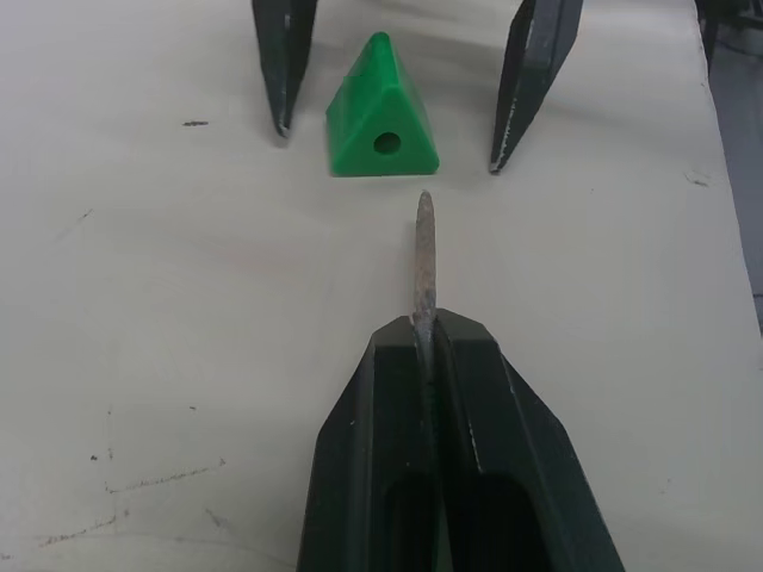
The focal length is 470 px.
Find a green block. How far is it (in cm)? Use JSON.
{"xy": [379, 134], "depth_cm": 12.1}
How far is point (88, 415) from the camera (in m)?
0.092
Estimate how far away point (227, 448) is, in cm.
9.0
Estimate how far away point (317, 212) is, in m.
0.127
